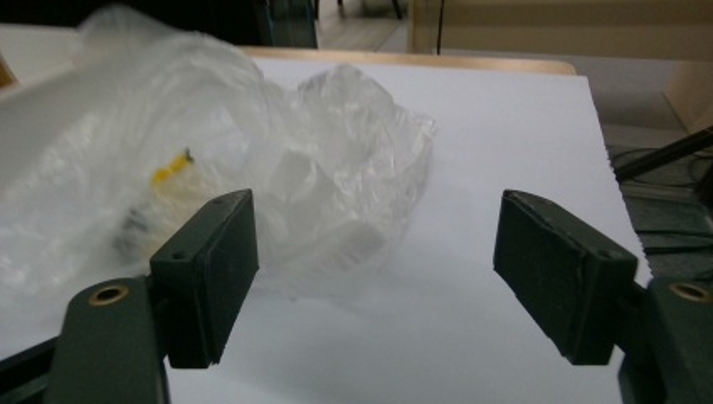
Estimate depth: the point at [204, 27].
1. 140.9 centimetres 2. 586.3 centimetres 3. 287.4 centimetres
1.
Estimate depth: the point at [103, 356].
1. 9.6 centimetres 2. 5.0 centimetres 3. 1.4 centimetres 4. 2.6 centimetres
2.
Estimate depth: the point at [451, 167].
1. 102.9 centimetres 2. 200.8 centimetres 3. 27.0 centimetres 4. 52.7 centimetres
3.
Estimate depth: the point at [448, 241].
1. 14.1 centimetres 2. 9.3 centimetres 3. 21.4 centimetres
3.
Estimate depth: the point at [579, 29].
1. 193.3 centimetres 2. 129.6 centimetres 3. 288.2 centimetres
2.
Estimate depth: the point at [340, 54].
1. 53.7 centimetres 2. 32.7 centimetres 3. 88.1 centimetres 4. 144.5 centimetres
1.
